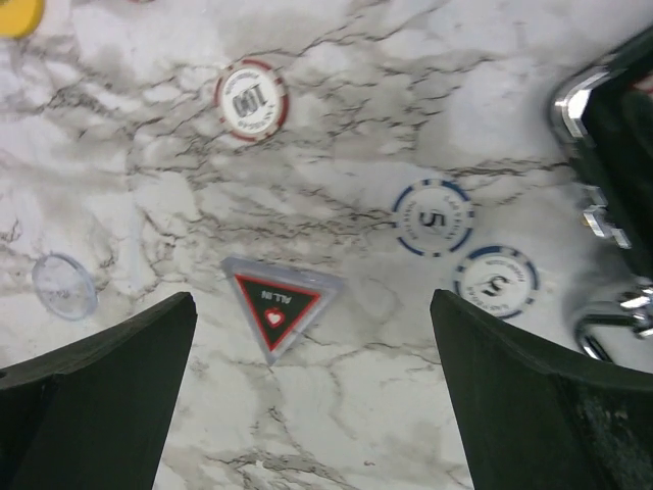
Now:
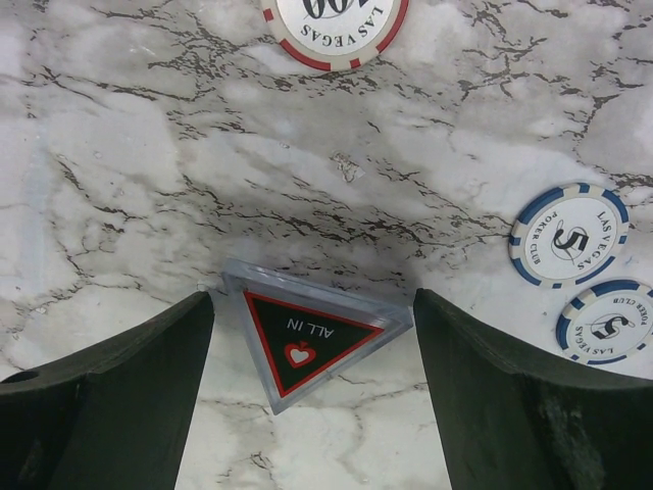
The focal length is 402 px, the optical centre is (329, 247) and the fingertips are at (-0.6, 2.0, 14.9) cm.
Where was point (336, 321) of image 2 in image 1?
[290, 290]
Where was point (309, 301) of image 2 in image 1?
[272, 278]
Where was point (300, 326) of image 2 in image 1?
[270, 296]
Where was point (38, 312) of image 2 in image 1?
[139, 301]
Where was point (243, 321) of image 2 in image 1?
[239, 297]
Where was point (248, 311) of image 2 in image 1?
[240, 289]
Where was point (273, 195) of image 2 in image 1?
[245, 215]
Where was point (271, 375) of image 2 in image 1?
[262, 335]
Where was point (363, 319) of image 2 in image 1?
[307, 287]
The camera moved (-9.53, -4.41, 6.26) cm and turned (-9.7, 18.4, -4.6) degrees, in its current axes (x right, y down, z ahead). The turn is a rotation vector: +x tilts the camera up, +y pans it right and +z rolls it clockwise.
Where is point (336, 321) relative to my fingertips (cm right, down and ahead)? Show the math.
Match in image 1: (290, 290)
Lens distortion: small
With the camera's turn undone = (290, 290) rotated by (9.7, -18.4, 4.6) degrees = (150, 213)
Parallax in x = 150 - 336 = -186 px
Pixels from centre = 150 - 329 = -179 px
Depth = (focal length · move right - pixels from centre · move ahead) / parallax = (402 · (-9.53) - (-179) · 6.26) / (-186) = (-3831.06 - (-1120.54)) / (-186) = -2710.52 / (-186) = 14.6 cm
Right of the camera = (x - centre x) · depth / focal length = (336 - 329) · 14.6 / 402 = 0.3 cm
Down from the camera = (y - centre y) · depth / focal length = (321 - 247) · 14.6 / 402 = 2.7 cm
Offset = (right, down, depth) - fingertips = (0.3, 2.7, 14.6) - (-0.6, 2.0, 14.9) = (0.9, 0.7, -0.3) cm
Between the fingers? yes
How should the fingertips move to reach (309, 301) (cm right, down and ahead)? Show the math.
Match in image 1: (272, 278)
Lens distortion: small
With the camera's turn undone = (272, 278) rotated by (9.7, -18.4, 4.6) degrees = (129, 198)
Parallax in x = 129 - 309 = -180 px
Pixels from centre = 129 - 329 = -200 px
Depth = (focal length · move right - pixels from centre · move ahead) / parallax = (402 · (-9.53) - (-200) · 6.26) / (-180) = (-3831.06 - (-1252)) / (-180) = -2579.06 / (-180) = 14.3 cm
Right of the camera = (x - centre x) · depth / focal length = (309 - 329) · 14.3 / 402 = -0.7 cm
Down from the camera = (y - centre y) · depth / focal length = (301 - 247) · 14.3 / 402 = 1.9 cm
Offset = (right, down, depth) - fingertips = (-0.7, 1.9, 14.3) - (-0.6, 2.0, 14.9) = (-0.1, -0.1, -0.6) cm
Between the fingers? yes
